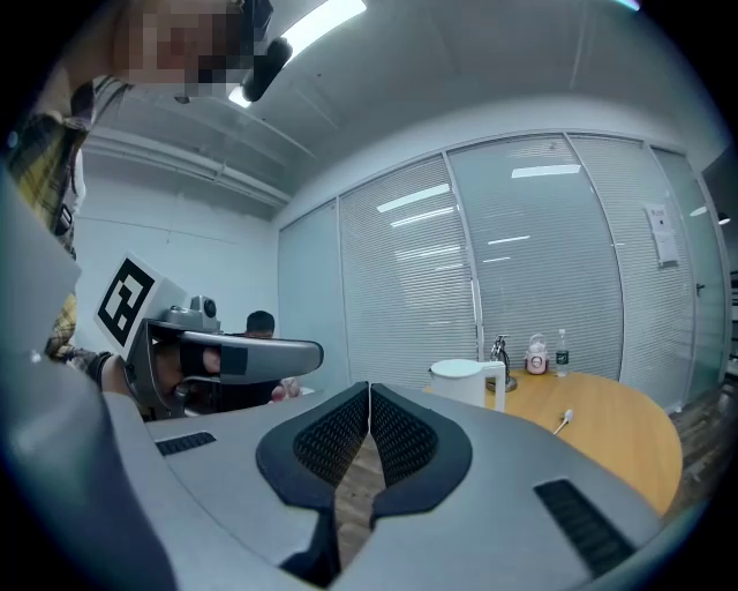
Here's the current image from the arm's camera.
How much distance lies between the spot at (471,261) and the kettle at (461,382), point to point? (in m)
0.914
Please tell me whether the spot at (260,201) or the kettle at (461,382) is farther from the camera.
spot at (260,201)
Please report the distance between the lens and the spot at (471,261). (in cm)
103.0
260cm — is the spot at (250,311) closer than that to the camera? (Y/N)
Y
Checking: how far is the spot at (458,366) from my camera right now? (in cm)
40.7
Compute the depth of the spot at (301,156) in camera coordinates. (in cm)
203.5
